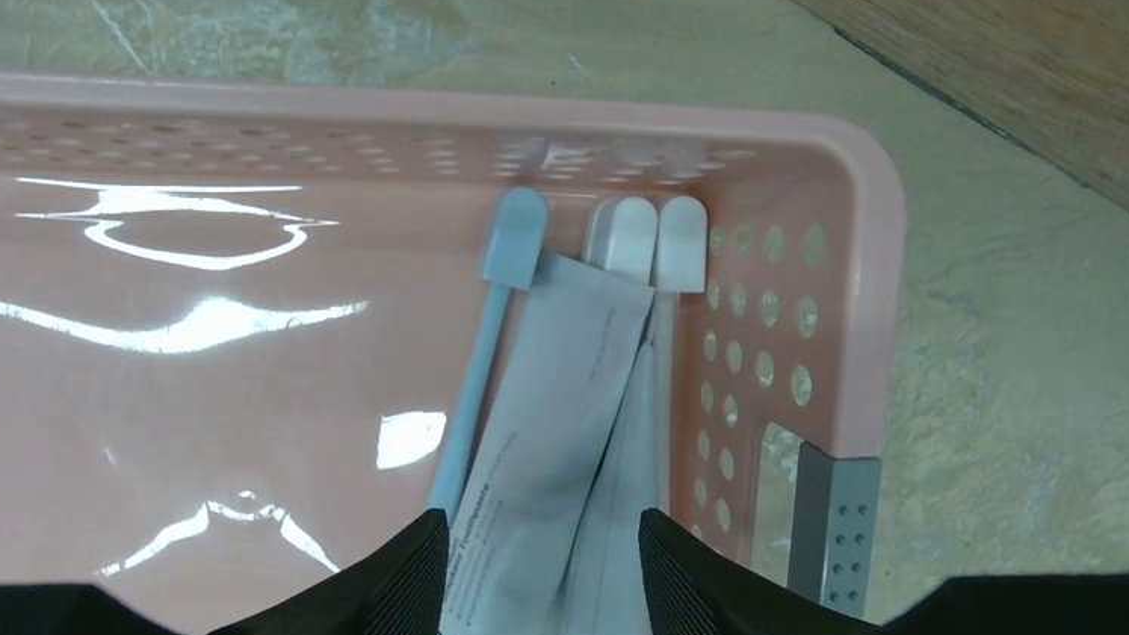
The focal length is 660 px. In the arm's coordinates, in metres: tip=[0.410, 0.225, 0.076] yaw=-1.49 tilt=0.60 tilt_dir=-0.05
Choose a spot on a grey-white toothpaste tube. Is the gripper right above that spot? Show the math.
Grey-white toothpaste tube: pixel (553, 419)
Spot straight below the gripper: (535, 470)
Offset right in the picture ~ 0.005 m
Offset up in the picture ~ 0.012 m
Picture right, in the arm's axes = (cos(yaw), sin(yaw)) = (cos(-1.49), sin(-1.49)) = (0.081, -0.997)
Picture up, in the arm's axes = (-sin(yaw), cos(yaw)) = (0.997, 0.081)
Move = offset right * picture right + offset up * picture up = 0.005 * (0.081, -0.997) + 0.012 * (0.997, 0.081) = (0.012, -0.004) m
Goal = tip + move = (0.410, 0.225) + (0.012, -0.004) = (0.422, 0.221) m
Distance to move = sqrt(0.012**2 + (-0.004)**2) = 0.013 m
Lined up (within 0.02 m)? 0.013 < 0.02, so yes
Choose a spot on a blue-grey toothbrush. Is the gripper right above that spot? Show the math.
Blue-grey toothbrush: pixel (487, 328)
Spot straight below the gripper: (535, 470)
Offset right in the picture ~ -0.012 m
Offset up in the picture ~ 0.035 m
Picture right, in the arm's axes = (cos(yaw), sin(yaw)) = (cos(-1.49), sin(-1.49)) = (0.081, -0.997)
Picture up, in the arm's axes = (-sin(yaw), cos(yaw)) = (0.997, 0.081)
Move = offset right * picture right + offset up * picture up = -0.012 * (0.081, -0.997) + 0.035 * (0.997, 0.081) = (0.034, 0.015) m
Goal = tip + move = (0.410, 0.225) + (0.034, 0.015) = (0.444, 0.240) m
Distance to move = sqrt(0.034**2 + 0.015**2) = 0.037 m
Lined up (within 0.02 m)? 0.037 >= 0.02, so no
